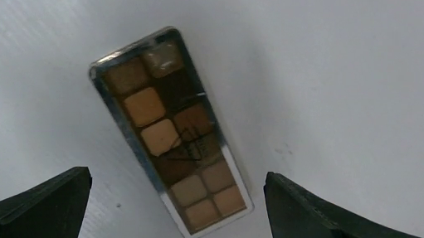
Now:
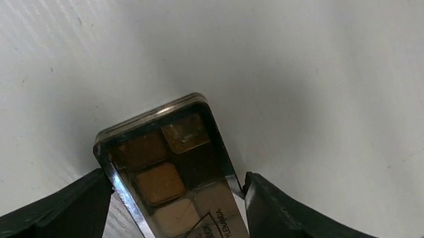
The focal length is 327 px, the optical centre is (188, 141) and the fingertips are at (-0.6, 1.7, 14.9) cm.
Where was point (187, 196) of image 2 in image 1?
[167, 116]
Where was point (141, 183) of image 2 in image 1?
[129, 106]
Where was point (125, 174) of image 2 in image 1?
[115, 98]
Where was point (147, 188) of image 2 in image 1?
[134, 111]
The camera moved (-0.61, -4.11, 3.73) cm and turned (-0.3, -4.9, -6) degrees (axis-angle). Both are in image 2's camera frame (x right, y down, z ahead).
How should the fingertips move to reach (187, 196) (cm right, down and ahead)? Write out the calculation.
Same point in image 1: (167, 116)
Lens distortion: small
With the camera's turn undone = (167, 116) rotated by (0.3, 4.9, 6) degrees = (198, 114)
Parallax in y = 114 - 196 = -82 px
Pixels from centre = 114 - 141 = -27 px
Depth = (focal length * move down - pixels from centre * move ahead) / parallax = (327 * (-4.11) - (-27) * 3.73) / (-82) = (-1343.97 - (-100.71)) / (-82) = -1243.26 / (-82) = 15.2 cm
Right of the camera = (x - centre x) * depth / focal length = (187 - 188) * 15.2 / 327 = 0.0 cm
Down from the camera = (y - centre y) * depth / focal length = (196 - 141) * 15.2 / 327 = 2.6 cm
From the fingertips = (right, down, depth) - fingertips = (0.0, 2.6, 15.2) - (-0.6, 1.7, 14.9) = (0.6, 0.9, 0.3) cm
If I closed now, would that point be between the fingertips? yes
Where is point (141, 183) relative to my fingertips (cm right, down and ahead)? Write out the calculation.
Same point in image 1: (129, 106)
Lens distortion: small
With the camera's turn undone = (129, 106) rotated by (0.3, 4.9, 6) degrees = (161, 100)
Parallax in y = 100 - 183 = -83 px
Pixels from centre = 100 - 141 = -41 px
Depth = (focal length * move down - pixels from centre * move ahead) / parallax = (327 * (-4.11) - (-41) * 3.73) / (-83) = (-1343.97 - (-152.93)) / (-83) = -1191.04 / (-83) = 14.3 cm
Right of the camera = (x - centre x) * depth / focal length = (141 - 188) * 14.3 / 327 = -2.1 cm
Down from the camera = (y - centre y) * depth / focal length = (183 - 141) * 14.3 / 327 = 1.8 cm
From the fingertips = (right, down, depth) - fingertips = (-2.1, 1.8, 14.3) - (-0.6, 1.7, 14.9) = (-1.5, 0.1, -0.6) cm
If I closed now, would that point be between the fingertips? yes
